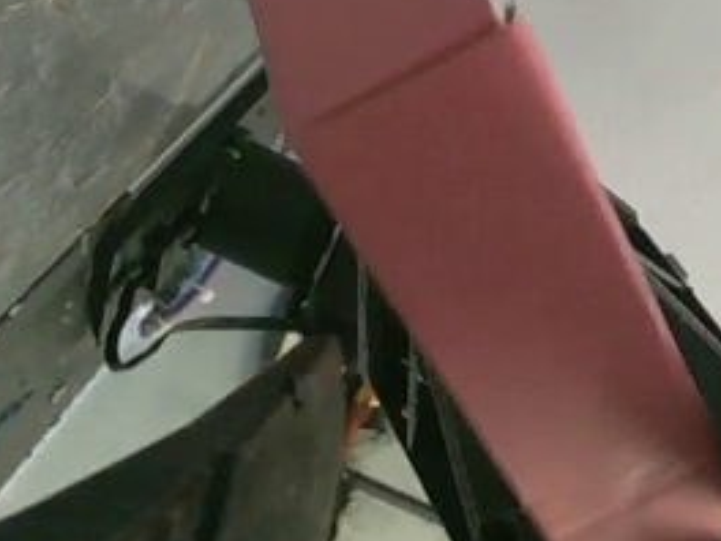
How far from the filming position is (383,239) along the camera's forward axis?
11.4 cm

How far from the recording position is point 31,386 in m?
0.487

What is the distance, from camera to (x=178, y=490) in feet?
0.302

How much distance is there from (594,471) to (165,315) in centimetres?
48.3

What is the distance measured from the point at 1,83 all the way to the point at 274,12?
241 mm

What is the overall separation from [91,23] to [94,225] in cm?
11.8

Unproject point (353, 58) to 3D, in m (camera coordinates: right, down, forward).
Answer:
(0.000, -0.021, 0.108)

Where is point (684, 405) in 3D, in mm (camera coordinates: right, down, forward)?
(40, 17, 128)

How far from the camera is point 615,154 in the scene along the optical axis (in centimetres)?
83.0

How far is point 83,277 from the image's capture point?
490 millimetres

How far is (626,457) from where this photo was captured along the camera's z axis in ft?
0.433

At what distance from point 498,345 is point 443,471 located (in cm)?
11.8

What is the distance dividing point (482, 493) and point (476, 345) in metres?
0.100

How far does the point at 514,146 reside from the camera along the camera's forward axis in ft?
0.355

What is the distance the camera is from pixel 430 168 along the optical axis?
0.358 feet

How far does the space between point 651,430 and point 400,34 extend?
0.058 m

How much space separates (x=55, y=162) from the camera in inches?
16.00

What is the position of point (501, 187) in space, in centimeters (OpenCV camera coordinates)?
(1.5, -0.9, 11.1)
